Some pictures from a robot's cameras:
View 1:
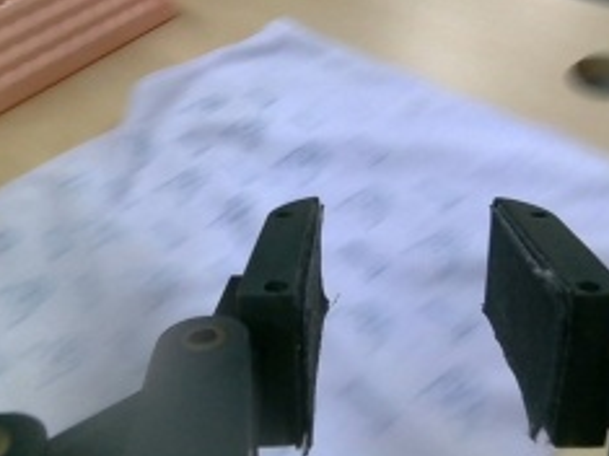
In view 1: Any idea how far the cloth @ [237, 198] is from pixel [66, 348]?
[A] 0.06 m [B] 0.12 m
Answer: [B] 0.12 m
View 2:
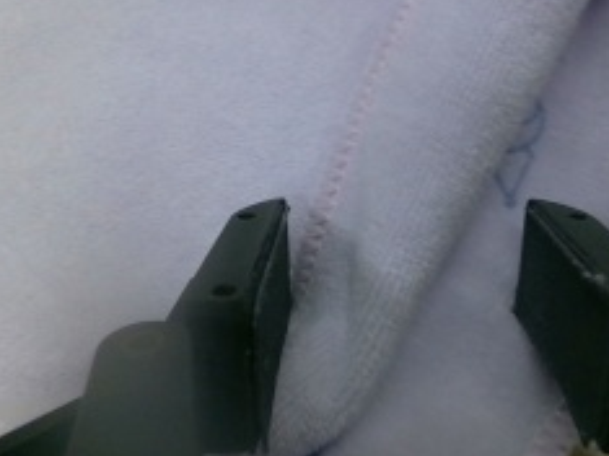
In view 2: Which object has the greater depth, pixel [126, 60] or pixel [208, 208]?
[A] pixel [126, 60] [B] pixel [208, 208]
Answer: [A] pixel [126, 60]
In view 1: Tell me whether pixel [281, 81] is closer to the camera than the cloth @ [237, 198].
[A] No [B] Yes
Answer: [A] No
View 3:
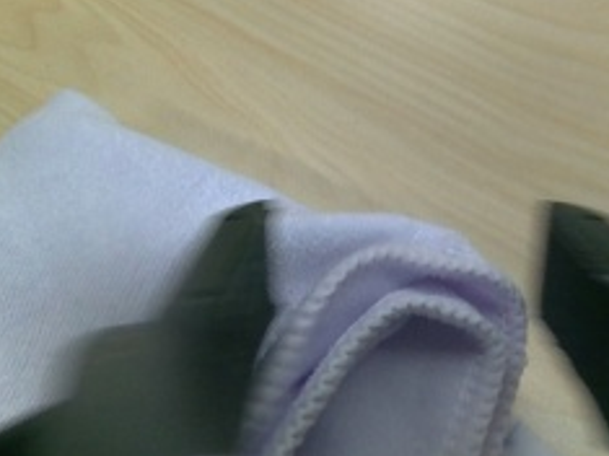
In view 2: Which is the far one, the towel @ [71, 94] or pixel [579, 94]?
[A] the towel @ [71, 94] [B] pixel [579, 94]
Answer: [A] the towel @ [71, 94]
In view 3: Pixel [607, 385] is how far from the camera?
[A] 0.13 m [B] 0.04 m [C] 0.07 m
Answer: [C] 0.07 m
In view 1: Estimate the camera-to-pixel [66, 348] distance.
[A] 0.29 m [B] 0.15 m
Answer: [A] 0.29 m
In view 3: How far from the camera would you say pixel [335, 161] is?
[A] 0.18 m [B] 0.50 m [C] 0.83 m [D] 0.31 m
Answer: [A] 0.18 m
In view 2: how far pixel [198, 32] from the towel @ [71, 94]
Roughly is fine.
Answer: 0.04 m
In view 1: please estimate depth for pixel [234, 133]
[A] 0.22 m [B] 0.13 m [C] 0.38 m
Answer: [C] 0.38 m
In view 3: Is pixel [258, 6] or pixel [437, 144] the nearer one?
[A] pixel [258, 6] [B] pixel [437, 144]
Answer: [B] pixel [437, 144]
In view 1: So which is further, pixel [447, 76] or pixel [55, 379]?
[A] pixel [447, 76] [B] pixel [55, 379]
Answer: [A] pixel [447, 76]
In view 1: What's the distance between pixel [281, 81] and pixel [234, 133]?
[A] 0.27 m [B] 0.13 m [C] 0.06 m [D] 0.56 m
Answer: [C] 0.06 m
